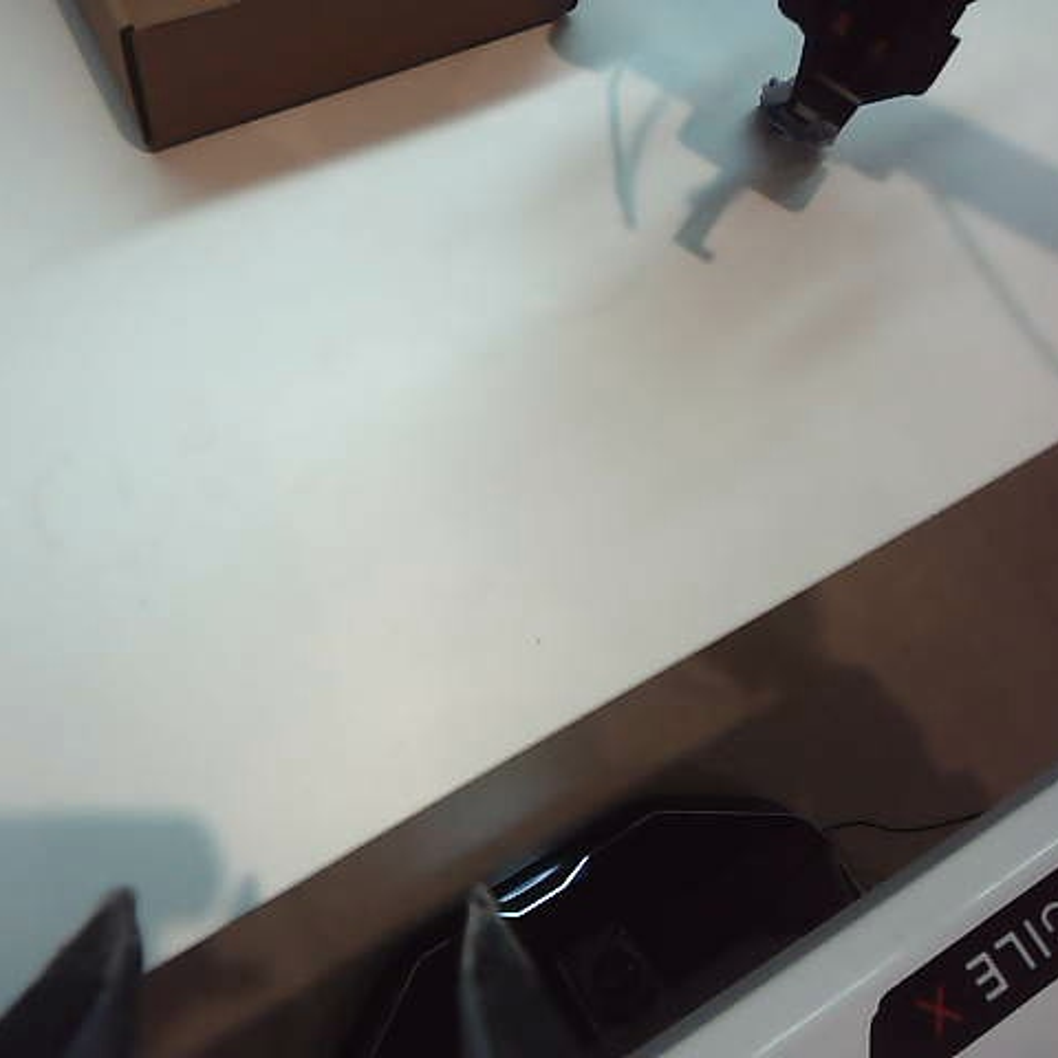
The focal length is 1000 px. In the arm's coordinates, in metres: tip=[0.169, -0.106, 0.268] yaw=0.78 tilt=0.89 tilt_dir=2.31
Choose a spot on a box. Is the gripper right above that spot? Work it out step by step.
Box: at (201, 67)
Going straight down, the gripper lands at: (322, 930)
Offset right in the picture ≈ -0.060 m
Offset up in the picture ≈ 0.302 m
Picture right, in the arm's axes = (cos(yaw), sin(yaw)) = (cos(0.78), sin(0.78)) = (0.711, 0.703)
Picture up, in the arm's axes = (-sin(yaw), cos(yaw)) = (-0.703, 0.711)
Move = offset right * picture right + offset up * picture up = -0.060 * (0.711, 0.703) + 0.302 * (-0.703, 0.711) = (-0.255, 0.173) m
Target = tip + move = (0.169, -0.106) + (-0.255, 0.173) = (-0.086, 0.067) m
Distance to move = sqrt((-0.255)^2 + 0.173^2) = 0.308 m
Lined up (within 0.02 m)? 0.308 >= 0.02, so no
